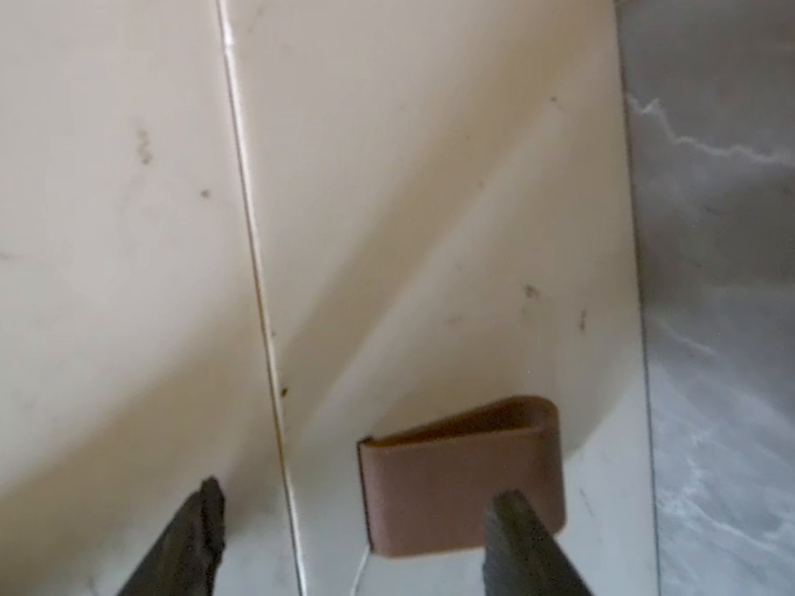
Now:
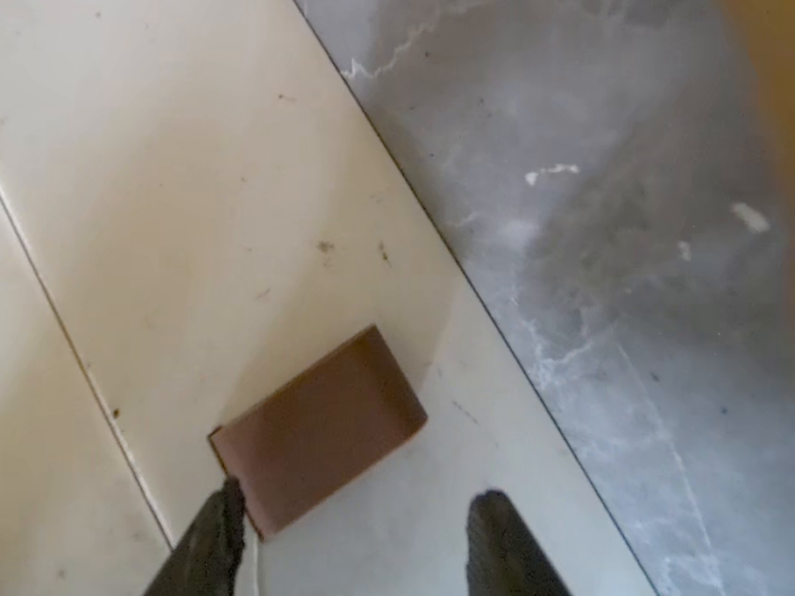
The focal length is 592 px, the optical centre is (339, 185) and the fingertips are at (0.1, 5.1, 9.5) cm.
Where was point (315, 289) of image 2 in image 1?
[505, 333]
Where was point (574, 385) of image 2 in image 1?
[711, 545]
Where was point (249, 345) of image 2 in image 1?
[424, 367]
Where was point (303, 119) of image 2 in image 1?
[564, 136]
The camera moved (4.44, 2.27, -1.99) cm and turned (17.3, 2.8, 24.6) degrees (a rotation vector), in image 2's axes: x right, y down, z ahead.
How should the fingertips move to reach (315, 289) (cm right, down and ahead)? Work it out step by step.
In image 1: (505, 333)
Lens distortion: small
Without the rotation = (505, 333) rotated by (-17.3, -2.8, -24.6) degrees = (582, 445)
Shift in x = 582 - 315 = 267 px
Pixels from centre = 582 - 339 = 243 px
Depth = (focal length · move right - pixels from centre · move ahead) / shift = (592 · 4.44 - 243 · (-1.99)) / 267 = (2628.48 - (-483.57)) / 267 = 3112.05 / 267 = 11.7 cm
Right of the camera = (x - centre x) · depth / focal length = (315 - 339) · 11.7 / 592 = -0.5 cm
Down from the camera = (y - centre y) · depth / focal length = (289 - 185) · 11.7 / 592 = 2.1 cm
From the fingertips = (right, down, depth) - fingertips = (-0.5, 2.1, 11.7) - (0.1, 5.1, 9.5) = (-0.6, -3.0, 2.2) cm
Between the fingers? no
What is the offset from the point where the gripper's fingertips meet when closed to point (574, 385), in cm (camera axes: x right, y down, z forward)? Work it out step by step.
In image 1: (711, 545)
Lens distortion: small
Without the rotation = (711, 545) rotated by (-17.3, -2.8, -24.6) degrees = (922, 581)
Shift in x = 922 - 574 = 348 px
Pixels from centre = 922 - 339 = 583 px
Depth = (focal length · move right - pixels from centre · move ahead) / shift = (592 · 4.44 - 583 · (-1.99)) / 348 = (2628.48 - (-1160.17)) / 348 = 3788.65 / 348 = 10.9 cm
Right of the camera ≈ 4.3 cm
Down from the camera ≈ 3.4 cm
From the fingertips = (right, down, depth) - fingertips = (4.3, 3.4, 10.9) - (0.1, 5.1, 9.5) = (4.2, -1.7, 1.4) cm
Between the fingers? no
